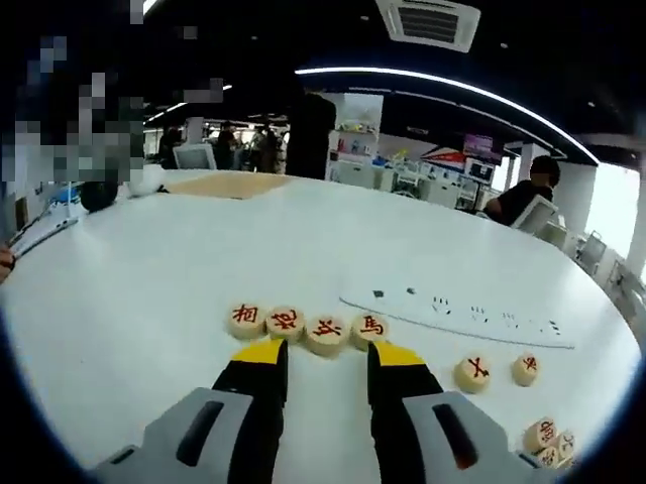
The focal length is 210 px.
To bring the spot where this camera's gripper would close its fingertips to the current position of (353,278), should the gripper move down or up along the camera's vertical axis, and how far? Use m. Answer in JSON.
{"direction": "up", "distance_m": 0.022}

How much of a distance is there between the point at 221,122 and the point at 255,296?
17.264 ft

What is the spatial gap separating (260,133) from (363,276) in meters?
4.84

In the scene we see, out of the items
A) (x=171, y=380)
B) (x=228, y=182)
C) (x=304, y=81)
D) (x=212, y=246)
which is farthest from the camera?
(x=304, y=81)

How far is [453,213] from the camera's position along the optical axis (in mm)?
562

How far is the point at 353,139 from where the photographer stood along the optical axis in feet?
11.03

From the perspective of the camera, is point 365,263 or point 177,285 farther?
point 365,263

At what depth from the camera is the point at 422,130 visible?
13.213 feet

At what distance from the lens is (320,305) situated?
0.546 ft

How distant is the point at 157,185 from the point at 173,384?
0.62m

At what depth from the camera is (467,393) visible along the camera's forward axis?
0.09 meters

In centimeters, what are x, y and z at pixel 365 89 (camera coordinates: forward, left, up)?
(384.4, -89.2, 352.1)

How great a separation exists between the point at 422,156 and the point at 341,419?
519.2 centimetres

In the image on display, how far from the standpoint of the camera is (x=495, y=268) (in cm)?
25.0

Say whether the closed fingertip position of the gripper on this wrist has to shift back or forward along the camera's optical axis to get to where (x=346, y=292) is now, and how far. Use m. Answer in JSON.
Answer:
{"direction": "forward", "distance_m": 0.056}

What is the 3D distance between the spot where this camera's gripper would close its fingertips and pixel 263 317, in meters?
0.05

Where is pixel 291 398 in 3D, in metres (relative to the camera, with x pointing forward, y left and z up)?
(0.091, 0.019, -0.082)

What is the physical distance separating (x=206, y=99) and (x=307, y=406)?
5.54 meters

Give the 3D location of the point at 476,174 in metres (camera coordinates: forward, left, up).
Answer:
(2.225, -2.011, 0.928)

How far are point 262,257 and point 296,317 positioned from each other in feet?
0.35

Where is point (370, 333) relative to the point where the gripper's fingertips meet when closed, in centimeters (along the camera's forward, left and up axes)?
(0.2, -1.8, -0.3)

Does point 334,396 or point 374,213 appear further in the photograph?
point 374,213

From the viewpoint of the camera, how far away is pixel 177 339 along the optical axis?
0.11 meters

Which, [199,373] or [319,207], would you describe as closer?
[199,373]

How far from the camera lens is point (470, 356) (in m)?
0.11

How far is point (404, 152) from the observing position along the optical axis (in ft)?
14.23

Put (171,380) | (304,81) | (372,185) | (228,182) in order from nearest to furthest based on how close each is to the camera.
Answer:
(171,380) < (228,182) < (372,185) < (304,81)
